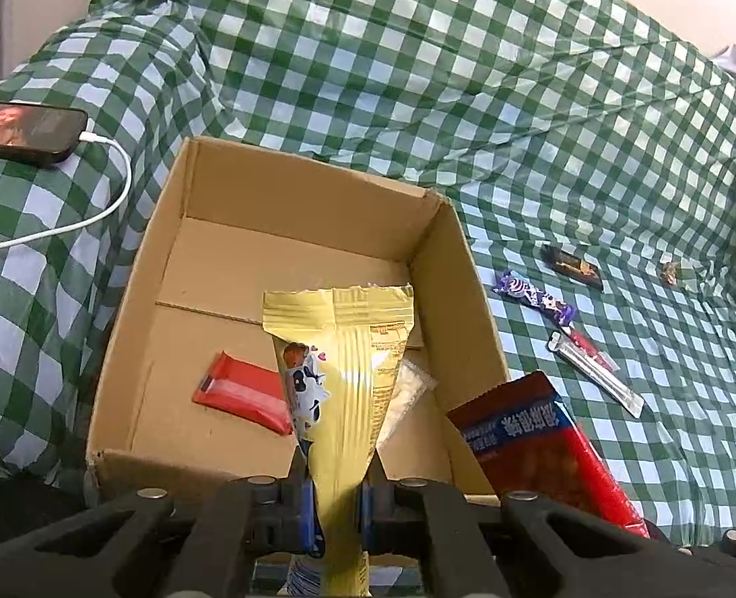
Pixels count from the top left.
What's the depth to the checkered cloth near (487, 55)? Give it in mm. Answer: Maybe 742 mm.
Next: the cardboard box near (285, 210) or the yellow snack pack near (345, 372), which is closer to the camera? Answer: The yellow snack pack, by the look of it.
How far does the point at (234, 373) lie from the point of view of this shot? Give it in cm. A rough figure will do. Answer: The camera is 40 cm from the point at (234, 373).
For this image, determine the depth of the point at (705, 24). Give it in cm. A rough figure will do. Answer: I'd estimate 82 cm.
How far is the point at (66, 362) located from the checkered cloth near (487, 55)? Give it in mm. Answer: roughly 745 mm
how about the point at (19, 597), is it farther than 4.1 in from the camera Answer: No.
